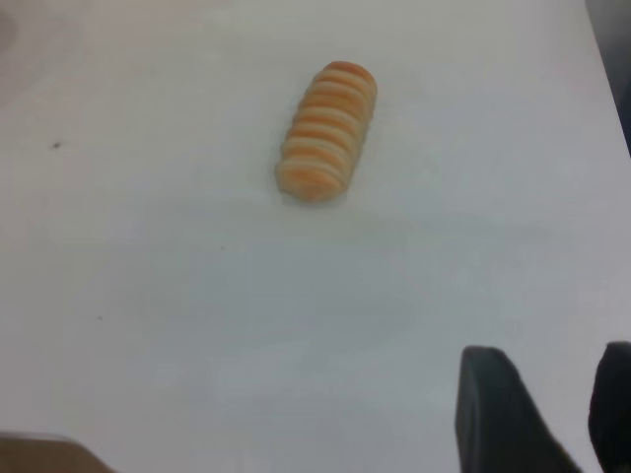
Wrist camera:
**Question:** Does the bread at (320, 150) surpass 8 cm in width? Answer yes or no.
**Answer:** no

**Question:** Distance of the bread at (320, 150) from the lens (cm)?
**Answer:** about 48.1 cm

